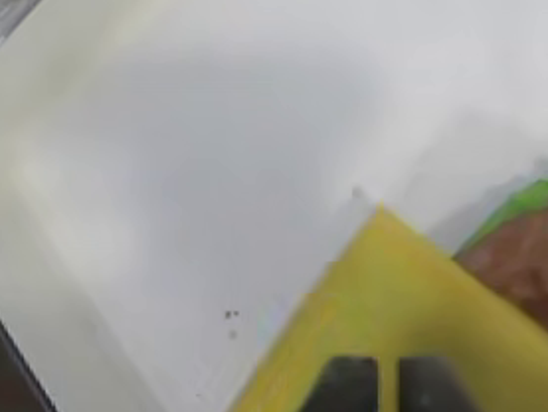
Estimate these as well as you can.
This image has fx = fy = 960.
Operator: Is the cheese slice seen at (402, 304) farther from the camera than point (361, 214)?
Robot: no
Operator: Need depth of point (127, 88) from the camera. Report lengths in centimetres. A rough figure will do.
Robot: I'd say 30 centimetres.
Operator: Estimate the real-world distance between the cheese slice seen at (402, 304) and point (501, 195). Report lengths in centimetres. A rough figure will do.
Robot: About 6 centimetres apart.
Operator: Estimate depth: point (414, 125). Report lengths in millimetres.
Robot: Close to 261 millimetres.
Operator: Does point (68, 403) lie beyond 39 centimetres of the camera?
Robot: no
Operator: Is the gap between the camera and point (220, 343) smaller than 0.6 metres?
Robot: yes
